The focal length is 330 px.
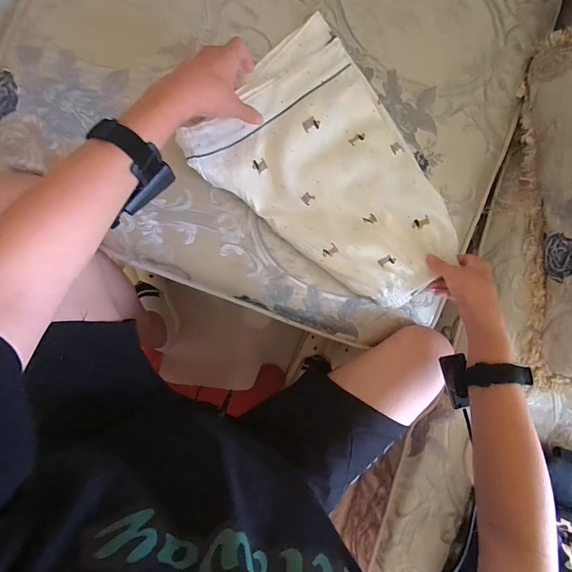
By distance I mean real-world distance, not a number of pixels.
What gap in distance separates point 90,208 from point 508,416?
1.523ft

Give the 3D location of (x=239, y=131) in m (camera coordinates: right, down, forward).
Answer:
(-0.063, -0.213, 0.469)

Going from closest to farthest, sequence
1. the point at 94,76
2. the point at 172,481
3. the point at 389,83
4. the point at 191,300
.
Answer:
the point at 172,481
the point at 94,76
the point at 389,83
the point at 191,300

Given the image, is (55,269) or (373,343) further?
(373,343)

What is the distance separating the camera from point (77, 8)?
443 millimetres

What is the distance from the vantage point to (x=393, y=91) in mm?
516

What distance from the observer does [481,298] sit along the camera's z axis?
0.400 metres

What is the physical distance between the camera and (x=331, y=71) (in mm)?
489

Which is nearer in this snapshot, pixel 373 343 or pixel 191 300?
pixel 373 343

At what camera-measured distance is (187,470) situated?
28.5cm

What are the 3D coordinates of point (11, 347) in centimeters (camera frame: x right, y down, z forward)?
(-18.1, 4.1, 22.4)

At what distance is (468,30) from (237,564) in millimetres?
727

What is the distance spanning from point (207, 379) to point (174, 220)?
21.93 inches

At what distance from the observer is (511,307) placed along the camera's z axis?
55.0cm

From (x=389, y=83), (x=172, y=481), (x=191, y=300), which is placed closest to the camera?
(x=172, y=481)

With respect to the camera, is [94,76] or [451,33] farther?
[451,33]

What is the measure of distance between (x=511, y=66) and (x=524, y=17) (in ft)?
0.256

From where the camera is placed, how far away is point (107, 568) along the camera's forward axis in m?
0.172

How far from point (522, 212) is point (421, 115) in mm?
242

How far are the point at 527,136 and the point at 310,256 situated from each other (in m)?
0.441

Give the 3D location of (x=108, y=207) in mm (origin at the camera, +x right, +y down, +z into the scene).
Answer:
(-158, -70, 305)

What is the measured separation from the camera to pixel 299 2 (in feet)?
1.608

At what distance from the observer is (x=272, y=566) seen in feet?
0.742
